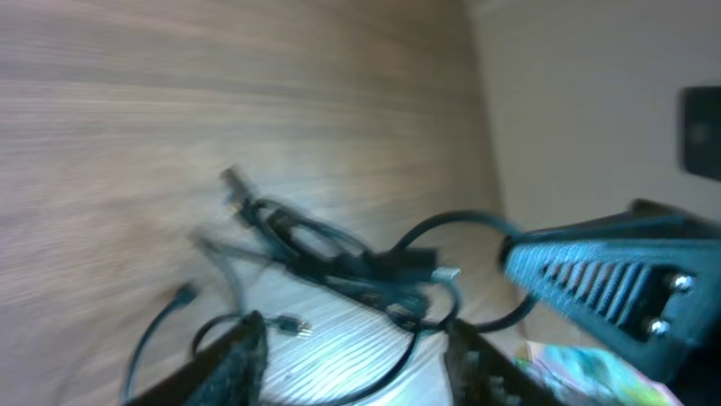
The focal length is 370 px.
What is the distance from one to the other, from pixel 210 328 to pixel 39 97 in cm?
22.7

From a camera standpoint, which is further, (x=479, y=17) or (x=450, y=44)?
(x=479, y=17)

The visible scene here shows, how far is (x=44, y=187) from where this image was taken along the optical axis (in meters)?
0.262

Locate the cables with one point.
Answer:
[337,265]

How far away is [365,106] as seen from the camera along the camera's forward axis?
530 millimetres

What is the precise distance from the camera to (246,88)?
0.391 meters

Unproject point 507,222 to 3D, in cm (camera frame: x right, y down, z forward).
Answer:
(34.1, 4.4, 85.2)

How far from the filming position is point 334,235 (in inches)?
18.15

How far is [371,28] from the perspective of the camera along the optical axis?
557 millimetres

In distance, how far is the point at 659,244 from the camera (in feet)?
0.466

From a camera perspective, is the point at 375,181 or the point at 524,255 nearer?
the point at 524,255

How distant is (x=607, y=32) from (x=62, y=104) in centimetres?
82.8

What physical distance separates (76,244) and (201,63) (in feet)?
0.646

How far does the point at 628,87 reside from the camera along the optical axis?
0.667m

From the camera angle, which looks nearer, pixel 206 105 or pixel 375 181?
pixel 206 105

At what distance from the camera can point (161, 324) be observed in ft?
1.009

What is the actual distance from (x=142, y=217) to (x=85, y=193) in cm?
4.4

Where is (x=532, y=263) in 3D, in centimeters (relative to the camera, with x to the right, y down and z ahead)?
(7.5, 2.6, 16.0)
